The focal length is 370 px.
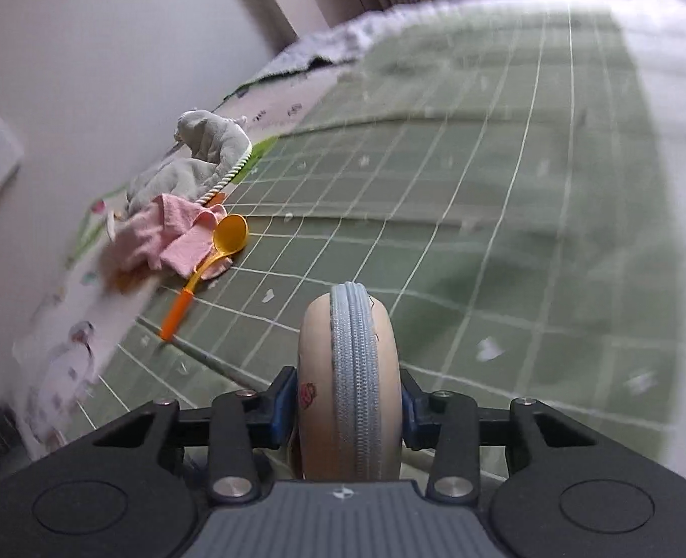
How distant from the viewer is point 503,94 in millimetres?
387

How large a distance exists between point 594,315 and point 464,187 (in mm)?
162

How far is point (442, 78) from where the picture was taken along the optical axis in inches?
18.57

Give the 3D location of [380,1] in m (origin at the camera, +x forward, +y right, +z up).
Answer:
(1.565, 0.195, 1.457)

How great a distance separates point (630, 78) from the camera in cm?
31.1

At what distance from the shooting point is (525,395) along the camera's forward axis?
0.18 meters

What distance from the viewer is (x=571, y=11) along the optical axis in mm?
495

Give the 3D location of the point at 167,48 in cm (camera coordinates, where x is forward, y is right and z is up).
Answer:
(98.7, -59.2, 77.8)

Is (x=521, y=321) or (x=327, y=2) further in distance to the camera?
(x=327, y=2)

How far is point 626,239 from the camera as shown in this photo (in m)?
0.21

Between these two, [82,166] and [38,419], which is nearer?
[38,419]

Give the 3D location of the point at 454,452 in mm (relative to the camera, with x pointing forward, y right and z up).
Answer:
(65, 22, -34)

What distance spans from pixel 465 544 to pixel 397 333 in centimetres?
19.8

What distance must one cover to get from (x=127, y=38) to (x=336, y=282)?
1185 mm

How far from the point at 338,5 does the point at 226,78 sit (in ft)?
2.46

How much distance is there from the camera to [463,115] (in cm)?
38.7

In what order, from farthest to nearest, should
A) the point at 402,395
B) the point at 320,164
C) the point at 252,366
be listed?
the point at 320,164 → the point at 252,366 → the point at 402,395

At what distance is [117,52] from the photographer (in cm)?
86.0

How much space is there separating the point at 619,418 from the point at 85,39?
1.37 metres

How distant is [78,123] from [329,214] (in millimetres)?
990

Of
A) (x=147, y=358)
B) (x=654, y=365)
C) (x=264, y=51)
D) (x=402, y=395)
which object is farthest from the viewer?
(x=264, y=51)

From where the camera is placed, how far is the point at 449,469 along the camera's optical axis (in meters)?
0.06
